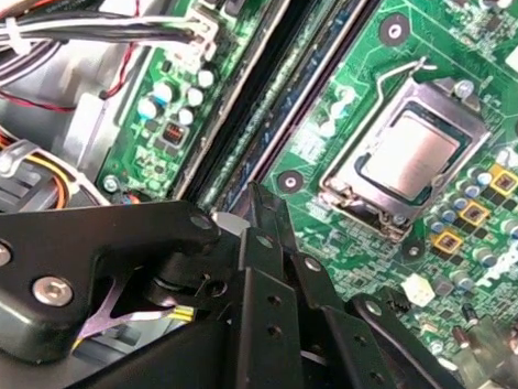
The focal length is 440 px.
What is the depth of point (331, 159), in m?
0.20
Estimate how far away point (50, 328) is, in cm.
6.9
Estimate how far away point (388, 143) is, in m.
0.19
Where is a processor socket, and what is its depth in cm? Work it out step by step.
Pixel: (410, 147)
Edges: (351, 215), (454, 96)
Apparent span = sqrt((454 - 351)^2 + (215 - 96)^2) = 157 px
True span: about 6.7 cm
Depth = focal length * true span / apparent span = 440 * 6.7 / 157 = 18.8 cm
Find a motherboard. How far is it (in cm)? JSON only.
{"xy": [425, 174], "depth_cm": 19.5}
